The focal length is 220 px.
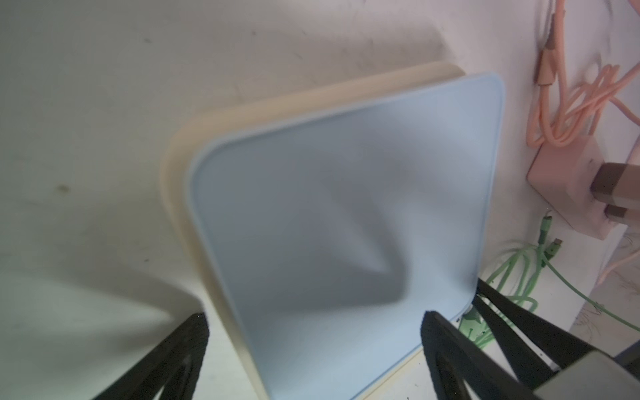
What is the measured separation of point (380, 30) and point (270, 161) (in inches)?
2.63

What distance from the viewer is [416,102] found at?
8.9 cm

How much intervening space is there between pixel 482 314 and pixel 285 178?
0.19 m

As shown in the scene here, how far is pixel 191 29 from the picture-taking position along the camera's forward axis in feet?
0.22

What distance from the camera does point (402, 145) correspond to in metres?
0.09

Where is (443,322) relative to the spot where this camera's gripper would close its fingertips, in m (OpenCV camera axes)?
(0.047, -0.007, -0.012)

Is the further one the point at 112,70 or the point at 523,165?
the point at 523,165

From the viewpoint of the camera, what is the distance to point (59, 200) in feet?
0.21

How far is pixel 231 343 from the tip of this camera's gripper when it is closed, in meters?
0.04

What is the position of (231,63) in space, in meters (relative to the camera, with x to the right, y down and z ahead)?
(-0.028, -0.041, 0.073)

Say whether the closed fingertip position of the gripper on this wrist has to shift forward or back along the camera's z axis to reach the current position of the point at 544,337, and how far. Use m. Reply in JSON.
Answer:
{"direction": "forward", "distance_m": 0.037}

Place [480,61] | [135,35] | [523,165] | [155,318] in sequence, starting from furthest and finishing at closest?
[523,165], [480,61], [155,318], [135,35]

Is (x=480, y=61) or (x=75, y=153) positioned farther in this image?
(x=480, y=61)

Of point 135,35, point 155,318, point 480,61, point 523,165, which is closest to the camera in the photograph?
point 135,35

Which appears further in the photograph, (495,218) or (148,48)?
(495,218)

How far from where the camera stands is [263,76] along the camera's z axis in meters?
0.08

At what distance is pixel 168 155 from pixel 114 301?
5.3 centimetres

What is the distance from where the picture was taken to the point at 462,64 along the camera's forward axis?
0.12m

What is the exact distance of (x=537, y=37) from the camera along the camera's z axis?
0.476 ft

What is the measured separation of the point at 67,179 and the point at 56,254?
23 millimetres

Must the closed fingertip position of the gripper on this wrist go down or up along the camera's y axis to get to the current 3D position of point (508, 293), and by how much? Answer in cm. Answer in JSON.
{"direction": "down", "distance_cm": 5.5}

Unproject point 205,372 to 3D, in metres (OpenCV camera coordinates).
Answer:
(-0.052, 0.076, 0.104)

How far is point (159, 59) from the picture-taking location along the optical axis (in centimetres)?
6.6

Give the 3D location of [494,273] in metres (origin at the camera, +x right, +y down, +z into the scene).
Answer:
(0.180, 0.072, 0.226)

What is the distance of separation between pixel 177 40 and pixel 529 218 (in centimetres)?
30.7

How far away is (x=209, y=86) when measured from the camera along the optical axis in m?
0.07

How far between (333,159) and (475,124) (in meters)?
0.09
